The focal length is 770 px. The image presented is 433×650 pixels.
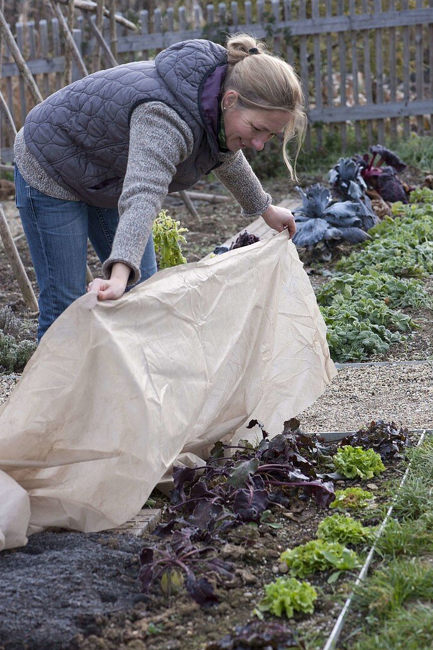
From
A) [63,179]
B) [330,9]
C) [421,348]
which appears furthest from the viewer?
[330,9]

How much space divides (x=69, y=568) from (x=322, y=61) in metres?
10.0

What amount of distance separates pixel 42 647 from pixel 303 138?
1.85m

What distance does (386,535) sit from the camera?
7.17 feet

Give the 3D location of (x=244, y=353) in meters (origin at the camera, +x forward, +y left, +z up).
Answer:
(2.91, -0.10, -0.11)

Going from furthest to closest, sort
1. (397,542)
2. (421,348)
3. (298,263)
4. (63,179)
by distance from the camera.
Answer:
(421,348), (298,263), (63,179), (397,542)

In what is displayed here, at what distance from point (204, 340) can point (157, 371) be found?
14.7 inches

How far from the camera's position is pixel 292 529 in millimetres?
2355

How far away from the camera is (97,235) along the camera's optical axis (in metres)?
3.03

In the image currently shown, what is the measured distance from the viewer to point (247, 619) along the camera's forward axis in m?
1.92

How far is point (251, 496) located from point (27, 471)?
0.70 meters

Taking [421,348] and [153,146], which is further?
[421,348]

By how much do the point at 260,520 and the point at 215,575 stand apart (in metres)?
0.36

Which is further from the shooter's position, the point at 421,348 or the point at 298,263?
the point at 421,348

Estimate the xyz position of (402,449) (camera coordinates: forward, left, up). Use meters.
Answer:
(2.81, -0.68, -0.46)

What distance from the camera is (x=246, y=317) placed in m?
2.93

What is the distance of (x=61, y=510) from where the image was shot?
2.33m

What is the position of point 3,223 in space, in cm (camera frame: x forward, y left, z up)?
(521, 145, 69)

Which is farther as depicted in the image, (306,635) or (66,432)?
(66,432)

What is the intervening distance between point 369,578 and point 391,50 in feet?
28.4

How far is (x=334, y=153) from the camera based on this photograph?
9649 millimetres

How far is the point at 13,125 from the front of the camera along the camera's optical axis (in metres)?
5.57

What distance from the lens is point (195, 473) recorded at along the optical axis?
261cm
